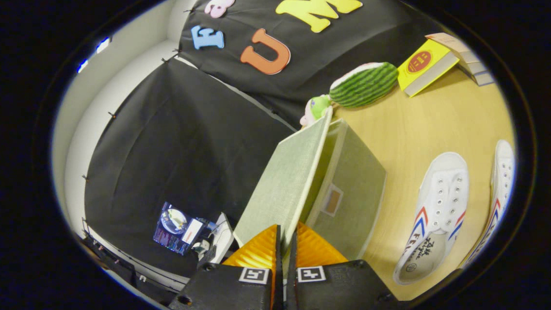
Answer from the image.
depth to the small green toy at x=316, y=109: 622mm.
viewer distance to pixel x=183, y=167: 1086mm.
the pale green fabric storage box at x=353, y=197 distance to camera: 197mm.
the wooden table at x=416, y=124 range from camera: 258mm.
